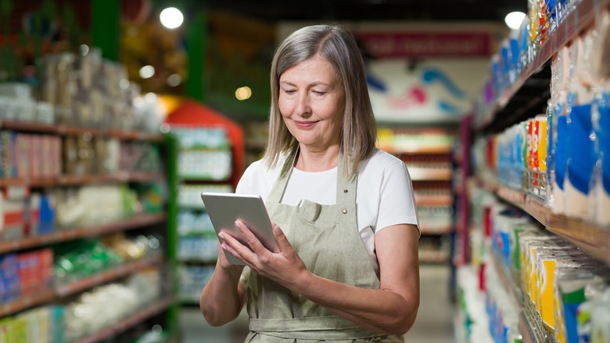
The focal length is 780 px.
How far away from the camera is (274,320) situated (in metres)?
2.14

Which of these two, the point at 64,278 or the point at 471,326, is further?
the point at 64,278

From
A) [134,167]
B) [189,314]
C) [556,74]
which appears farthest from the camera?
[189,314]

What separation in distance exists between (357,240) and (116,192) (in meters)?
4.33

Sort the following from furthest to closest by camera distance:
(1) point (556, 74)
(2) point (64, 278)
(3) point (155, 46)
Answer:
(3) point (155, 46), (2) point (64, 278), (1) point (556, 74)

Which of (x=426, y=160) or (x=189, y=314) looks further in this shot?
(x=426, y=160)

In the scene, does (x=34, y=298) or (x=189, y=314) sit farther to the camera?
(x=189, y=314)

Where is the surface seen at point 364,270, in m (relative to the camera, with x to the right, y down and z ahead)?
(0.16, 0.26, 2.07)

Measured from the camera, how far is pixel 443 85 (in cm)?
1334

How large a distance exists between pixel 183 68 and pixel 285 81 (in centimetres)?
961

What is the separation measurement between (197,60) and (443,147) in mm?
5032

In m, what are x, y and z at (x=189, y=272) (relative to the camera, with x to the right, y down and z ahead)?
(-1.41, 1.23, 9.52)

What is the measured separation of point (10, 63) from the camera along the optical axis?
494 centimetres

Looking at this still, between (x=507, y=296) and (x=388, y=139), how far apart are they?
10.3 metres

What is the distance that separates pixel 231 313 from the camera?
2.28 m

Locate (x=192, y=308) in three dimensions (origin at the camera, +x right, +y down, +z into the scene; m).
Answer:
(-1.37, 1.68, 9.55)

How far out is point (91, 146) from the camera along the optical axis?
566 cm

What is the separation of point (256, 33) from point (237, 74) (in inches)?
71.5

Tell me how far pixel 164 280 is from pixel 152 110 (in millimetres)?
1516

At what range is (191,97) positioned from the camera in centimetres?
1050

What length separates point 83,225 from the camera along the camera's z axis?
5371 millimetres

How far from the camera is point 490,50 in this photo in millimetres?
11438

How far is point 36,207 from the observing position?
15.3 feet
